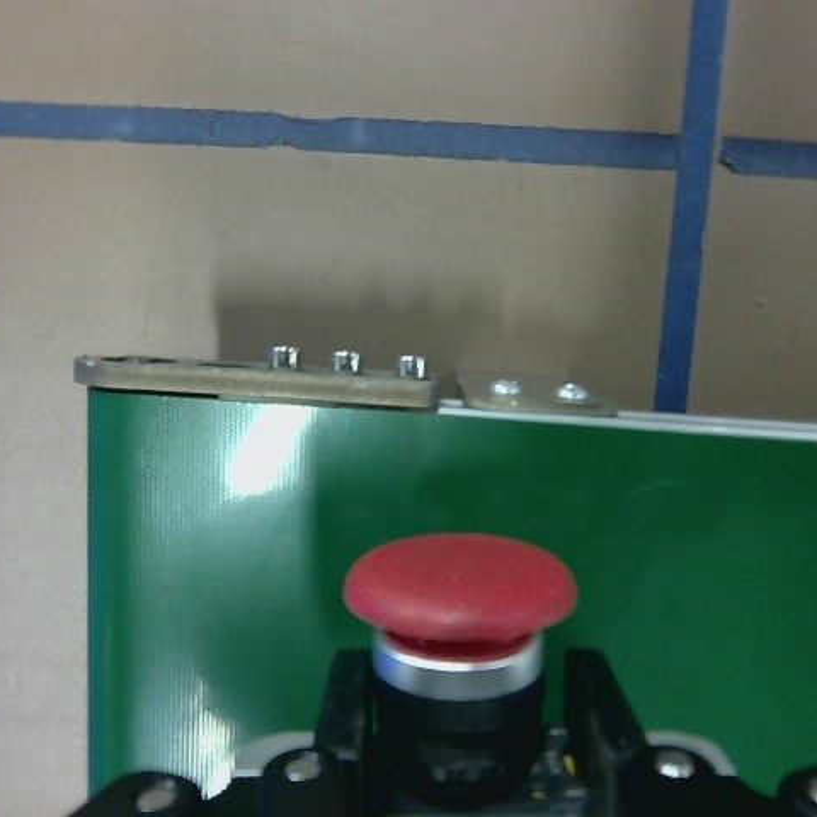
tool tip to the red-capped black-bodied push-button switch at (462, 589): 3 cm
